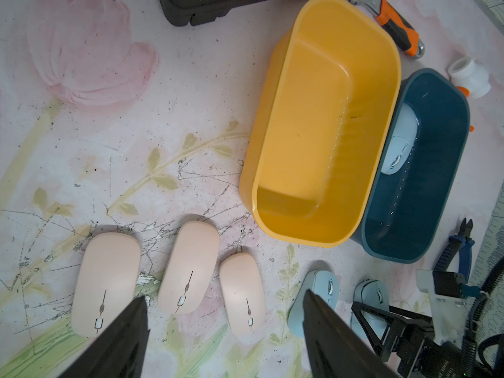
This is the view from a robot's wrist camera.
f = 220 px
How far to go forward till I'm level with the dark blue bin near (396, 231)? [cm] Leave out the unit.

23.5

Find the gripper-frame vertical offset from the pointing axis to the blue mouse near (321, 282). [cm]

18.0 down

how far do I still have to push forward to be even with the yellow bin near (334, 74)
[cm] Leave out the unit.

27.3

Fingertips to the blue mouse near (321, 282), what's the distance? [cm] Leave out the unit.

28.5

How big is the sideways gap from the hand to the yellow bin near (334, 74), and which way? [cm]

15.1 right

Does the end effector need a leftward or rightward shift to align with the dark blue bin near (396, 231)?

right

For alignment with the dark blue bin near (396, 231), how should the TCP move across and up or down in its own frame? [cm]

29.2 right, then 14.2 down

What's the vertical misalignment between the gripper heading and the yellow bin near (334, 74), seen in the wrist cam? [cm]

8.5 up

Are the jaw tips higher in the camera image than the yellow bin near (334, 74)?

no

